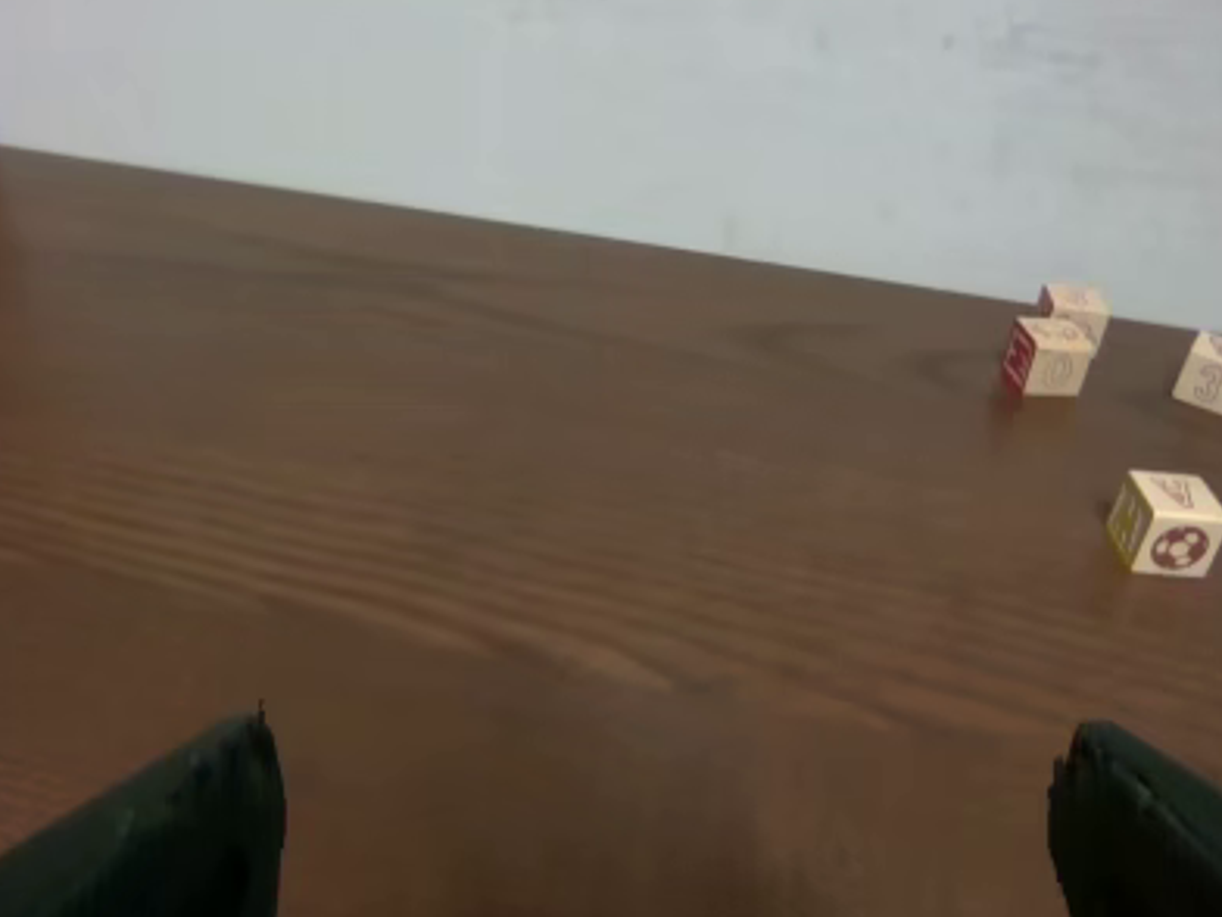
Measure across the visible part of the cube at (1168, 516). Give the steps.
True span ~ 3.9 cm
Opposite edges: (1163, 575), (1173, 476)
Span in pixels = sqrt((1173 - 1163)**2 + (575 - 476)**2) = 100 px
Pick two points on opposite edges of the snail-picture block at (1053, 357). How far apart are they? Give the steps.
True span ~ 4.1 cm
Opposite edges: (1005, 357), (1092, 357)
Span in pixels = 1092 - 1005 = 87 px
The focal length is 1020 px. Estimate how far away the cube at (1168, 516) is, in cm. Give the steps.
Distance = focal length * true span / span in pixels = 1020 * 3.9 / 100 = 39.8 cm
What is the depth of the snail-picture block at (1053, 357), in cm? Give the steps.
Distance = focal length * true span / span in pixels = 1020 * 4.1 / 87 = 48.1 cm
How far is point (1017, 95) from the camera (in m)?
0.547
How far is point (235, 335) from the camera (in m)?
0.489
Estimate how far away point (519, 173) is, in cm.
62.0
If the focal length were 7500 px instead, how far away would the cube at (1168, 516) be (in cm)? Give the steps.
Distance = focal length * true span / span in pixels = 7500 * 3.9 / 100 = 292.5 cm
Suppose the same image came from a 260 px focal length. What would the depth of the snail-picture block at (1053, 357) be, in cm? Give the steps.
Distance = focal length * true span / span in pixels = 260 * 4.1 / 87 = 12.3 cm
